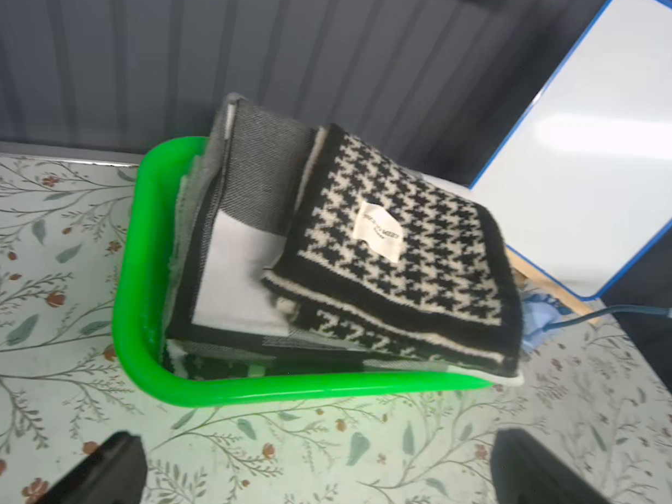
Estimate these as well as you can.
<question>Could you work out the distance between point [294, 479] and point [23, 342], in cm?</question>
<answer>~26.0 centimeters</answer>
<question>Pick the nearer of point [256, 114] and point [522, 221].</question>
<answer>Point [256, 114]</answer>
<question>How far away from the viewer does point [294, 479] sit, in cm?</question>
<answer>~33.0 centimeters</answer>
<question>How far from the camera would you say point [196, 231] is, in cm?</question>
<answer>~29.8 centimeters</answer>
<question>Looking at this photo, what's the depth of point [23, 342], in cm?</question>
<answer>~30.2 centimeters</answer>
